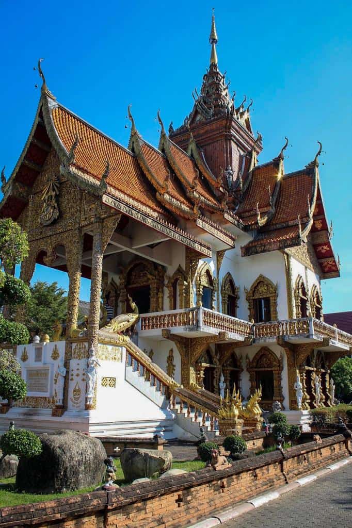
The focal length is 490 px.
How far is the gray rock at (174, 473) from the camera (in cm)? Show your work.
Opposite edges: (160, 475), (187, 471)
Physical span ≈ 31.0 cm
Span in the image = √((187 − 160)² + (475 − 471)²) = 27 px
Depth = focal length × physical span / span in the image = 490 × 31.0 / 27 = 562.6 cm
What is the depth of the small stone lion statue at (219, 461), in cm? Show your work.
Opposite edges: (206, 465), (231, 465)
Physical span ≈ 28.9 cm
Span in the image = 231 − 206 = 25 px
Depth = focal length × physical span / span in the image = 490 × 28.9 / 25 = 566.4 cm
